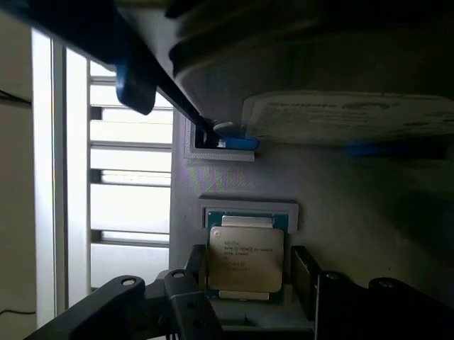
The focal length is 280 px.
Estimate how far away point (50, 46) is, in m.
0.17
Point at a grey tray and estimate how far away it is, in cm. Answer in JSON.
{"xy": [369, 206], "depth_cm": 16.4}
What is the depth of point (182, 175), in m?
0.16
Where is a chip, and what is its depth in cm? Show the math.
Pixel: (244, 258)
Edge pixels: (244, 291), (246, 227)
Apparent size = √((246 − 244)² + (291 − 227)²) = 64 px
True size ≈ 3.5 cm
Distance = focal length × true size / apparent size = 280 × 3.5 / 64 = 15.3 cm
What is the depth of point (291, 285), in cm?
15.3
